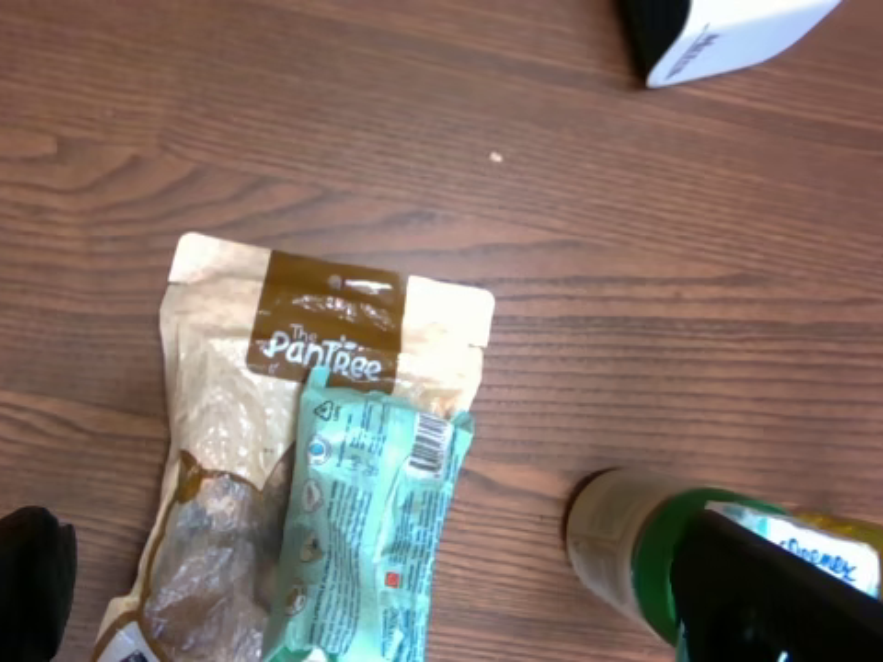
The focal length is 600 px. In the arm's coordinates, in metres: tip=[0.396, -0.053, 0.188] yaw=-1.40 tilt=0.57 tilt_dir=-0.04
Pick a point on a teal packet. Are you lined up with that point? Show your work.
Teal packet: pixel (381, 451)
Going straight down, the gripper lands at: (302, 450)
Error right in the picture ≈ 0.033 m
Error up in the picture ≈ -0.001 m
Picture right, in the arm's axes = (cos(yaw), sin(yaw)) = (cos(-1.40), sin(-1.40)) = (0.170, -0.985)
Picture up, in the arm's axes = (-sin(yaw), cos(yaw)) = (0.985, 0.170)
Move = error right × picture right + error up × picture up = 0.033 × (0.170, -0.985) + (-0.001) × (0.985, 0.170) = (0.005, -0.033) m
Target = tip + move = (0.396, -0.053) + (0.005, -0.033) = (0.401, -0.086) m
Distance to move = √(0.005² + (-0.033)²) = 0.033 m
Lined up (within 0.02 m)? 0.033 ≥ 0.02, so no
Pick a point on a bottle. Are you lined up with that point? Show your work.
Bottle: pixel (635, 506)
Going straight down, the gripper lands at: (302, 450)
Error right in the picture ≈ 0.137 m
Error up in the picture ≈ -0.023 m
Picture right, in the arm's axes = (cos(yaw), sin(yaw)) = (cos(-1.40), sin(-1.40)) = (0.170, -0.985)
Picture up, in the arm's axes = (-sin(yaw), cos(yaw)) = (0.985, 0.170)
Move = error right × picture right + error up × picture up = 0.137 × (0.170, -0.985) + (-0.023) × (0.985, 0.170) = (0.001, -0.139) m
Target = tip + move = (0.396, -0.053) + (0.001, -0.139) = (0.397, -0.192) m
Distance to move = √(0.001² + (-0.139)²) = 0.139 m
Lined up (within 0.02 m)? 0.139 ≥ 0.02, so no
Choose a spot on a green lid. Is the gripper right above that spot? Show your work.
Green lid: pixel (659, 536)
Going straight down, the gripper lands at: (302, 450)
Error right in the picture ≈ 0.132 m
Error up in the picture ≈ -0.029 m
Picture right, in the arm's axes = (cos(yaw), sin(yaw)) = (cos(-1.40), sin(-1.40)) = (0.170, -0.985)
Picture up, in the arm's axes = (-sin(yaw), cos(yaw)) = (0.985, 0.170)
Move = error right × picture right + error up × picture up = 0.132 × (0.170, -0.985) + (-0.029) × (0.985, 0.170) = (-0.006, -0.135) m
Target = tip + move = (0.396, -0.053) + (-0.006, -0.135) = (0.390, -0.188) m
Distance to move = √((-0.006)² + (-0.135)²) = 0.135 m
Lined up (within 0.02 m)? 0.135 ≥ 0.02, so no
